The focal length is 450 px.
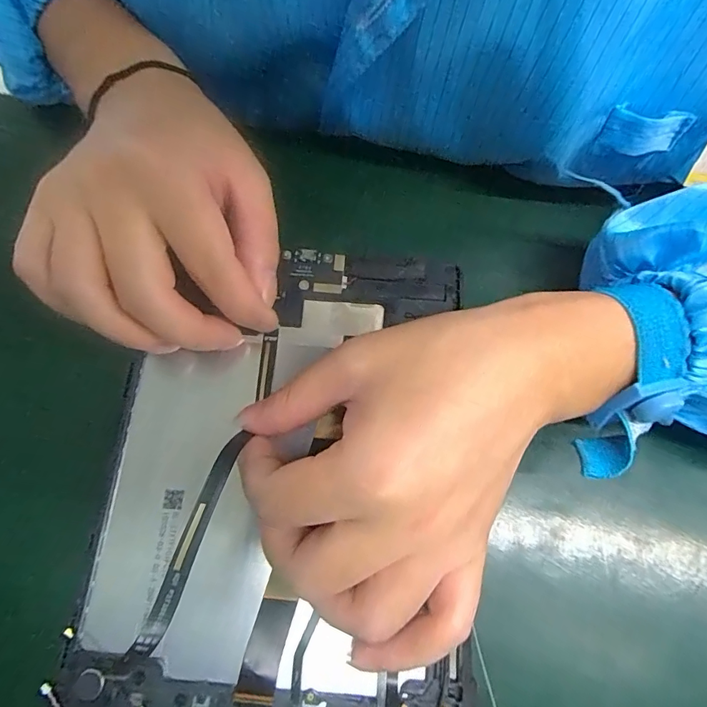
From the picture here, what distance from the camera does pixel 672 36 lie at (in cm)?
17.2

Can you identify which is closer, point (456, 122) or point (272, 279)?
point (272, 279)

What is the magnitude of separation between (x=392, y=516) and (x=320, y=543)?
2.9cm

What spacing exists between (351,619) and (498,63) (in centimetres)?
21.7

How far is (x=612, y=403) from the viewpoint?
17.5 centimetres

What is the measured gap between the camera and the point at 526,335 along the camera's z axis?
0.525 feet

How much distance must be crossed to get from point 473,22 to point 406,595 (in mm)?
208

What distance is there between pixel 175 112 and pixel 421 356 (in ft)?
0.47

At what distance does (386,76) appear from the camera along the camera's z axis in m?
0.20

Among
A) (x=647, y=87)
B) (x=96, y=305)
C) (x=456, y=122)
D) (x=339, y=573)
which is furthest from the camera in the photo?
(x=456, y=122)

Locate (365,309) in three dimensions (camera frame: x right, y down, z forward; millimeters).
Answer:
(5, -21, 214)

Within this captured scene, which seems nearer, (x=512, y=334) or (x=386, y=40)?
(x=512, y=334)

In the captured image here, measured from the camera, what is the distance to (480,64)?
18.5cm

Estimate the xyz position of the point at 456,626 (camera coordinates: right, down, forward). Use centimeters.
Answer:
(3.4, 9.2, 15.1)

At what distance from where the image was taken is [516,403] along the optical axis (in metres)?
0.15

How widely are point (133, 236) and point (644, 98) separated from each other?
0.710 ft

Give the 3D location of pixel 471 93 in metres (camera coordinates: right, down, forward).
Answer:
(0.052, -0.115, 0.200)

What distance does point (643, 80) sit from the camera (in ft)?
0.61

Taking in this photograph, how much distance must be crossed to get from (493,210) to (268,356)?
0.16 metres

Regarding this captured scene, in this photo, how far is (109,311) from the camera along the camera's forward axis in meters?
0.17

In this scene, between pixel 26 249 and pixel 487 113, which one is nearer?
pixel 26 249

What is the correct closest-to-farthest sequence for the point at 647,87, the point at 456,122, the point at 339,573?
the point at 339,573 < the point at 647,87 < the point at 456,122

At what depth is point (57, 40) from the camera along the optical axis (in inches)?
8.62
